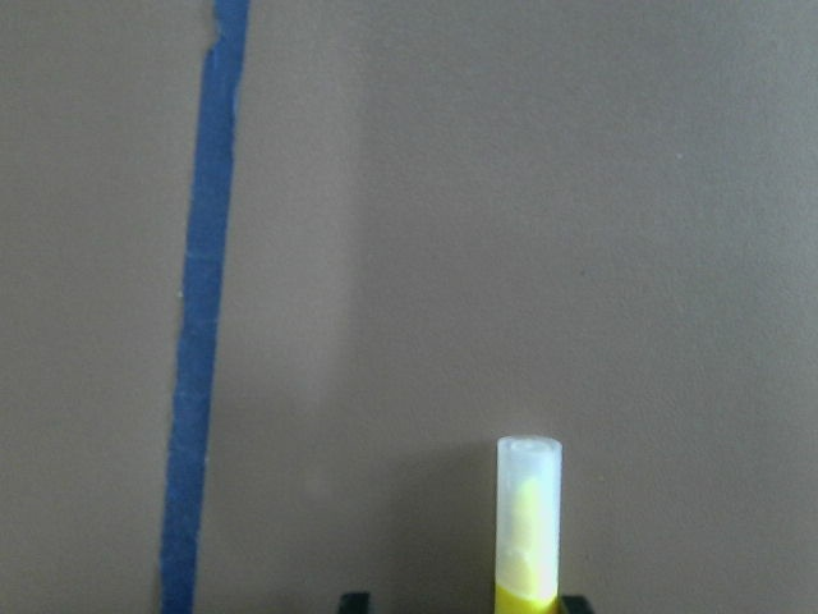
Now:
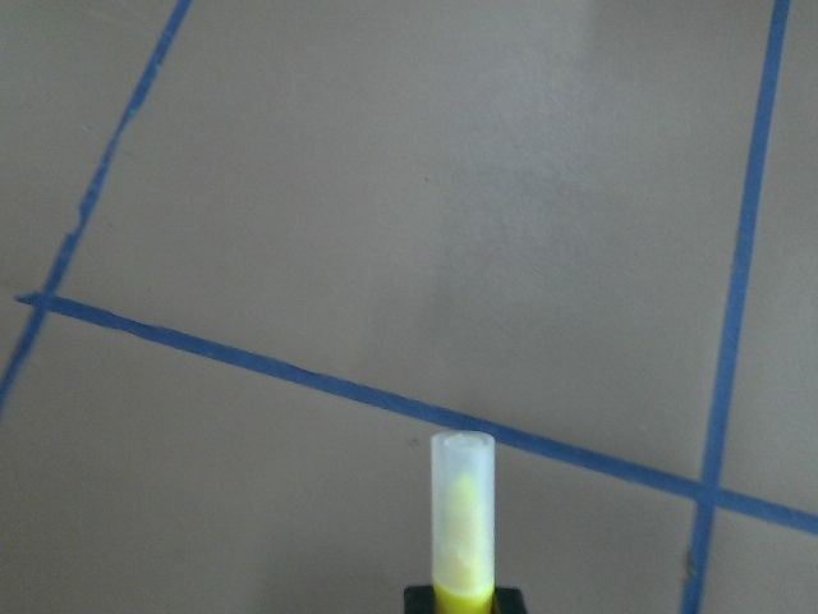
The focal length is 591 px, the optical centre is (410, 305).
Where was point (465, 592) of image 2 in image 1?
moved
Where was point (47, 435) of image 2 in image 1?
out of view
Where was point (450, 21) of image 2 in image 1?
out of view
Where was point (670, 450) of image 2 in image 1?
out of view
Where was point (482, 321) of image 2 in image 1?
out of view
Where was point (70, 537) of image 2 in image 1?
out of view
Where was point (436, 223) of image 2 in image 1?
out of view
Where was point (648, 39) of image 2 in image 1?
out of view
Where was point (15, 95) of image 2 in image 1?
out of view
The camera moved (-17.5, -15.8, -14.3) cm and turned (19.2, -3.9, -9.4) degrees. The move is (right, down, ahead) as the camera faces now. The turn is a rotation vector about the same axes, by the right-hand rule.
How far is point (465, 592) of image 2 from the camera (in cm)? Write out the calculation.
In image 1: it moved, so can't triangulate
Depth by eye ≈ 13.5 cm
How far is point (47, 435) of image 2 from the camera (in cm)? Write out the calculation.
In image 1: out of view, so can't triangulate
Depth by eye ≈ 34.5 cm
